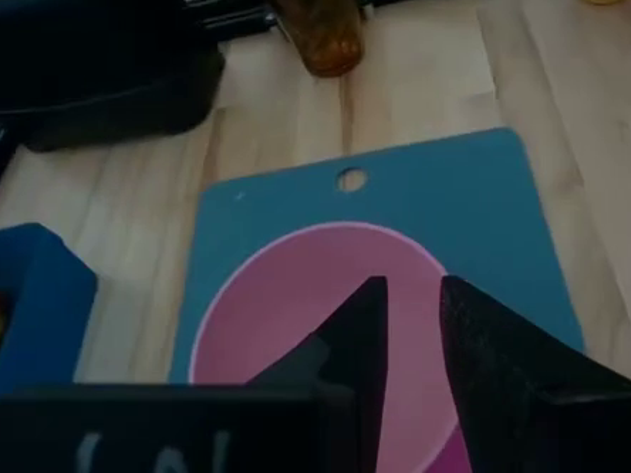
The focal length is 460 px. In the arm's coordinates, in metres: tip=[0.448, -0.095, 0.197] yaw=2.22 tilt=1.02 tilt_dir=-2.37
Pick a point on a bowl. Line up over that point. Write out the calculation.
Bowl: at (327, 296)
Spot straight below the gripper: (468, 463)
Offset right in the image: about -0.080 m
Offset up in the image: about 0.097 m
Image right, in the arm's axes = (cos(yaw), sin(yaw)) = (cos(2.22), sin(2.22)) = (-0.605, 0.797)
Image up, in the arm's axes = (-sin(yaw), cos(yaw)) = (-0.797, -0.605)
Move = offset right * image right + offset up * image up = -0.080 * (-0.605, 0.797) + 0.097 * (-0.797, -0.605) = (-0.029, -0.122) m
Goal = tip + move = (0.448, -0.095) + (-0.029, -0.122) = (0.419, -0.217) m
Length of the move = sqrt((-0.029)^2 + (-0.122)^2) = 0.125 m
Lined up already (within 0.02 m)? 0.125 >= 0.02, so no
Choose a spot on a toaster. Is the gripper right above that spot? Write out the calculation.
Toaster: at (64, 47)
Spot straight below the gripper: (468, 463)
Offset right in the image: about -0.304 m
Offset up in the image: about 0.311 m
Image right, in the arm's axes = (cos(yaw), sin(yaw)) = (cos(2.22), sin(2.22)) = (-0.605, 0.797)
Image up, in the arm's axes = (-sin(yaw), cos(yaw)) = (-0.797, -0.605)
Move = offset right * image right + offset up * image up = -0.304 * (-0.605, 0.797) + 0.311 * (-0.797, -0.605) = (-0.064, -0.430) m
Goal = tip + move = (0.448, -0.095) + (-0.064, -0.430) = (0.384, -0.525) m
Length of the move = sqrt((-0.064)^2 + (-0.430)^2) = 0.435 m
Lined up (within 0.02 m)? 0.435 >= 0.02, so no
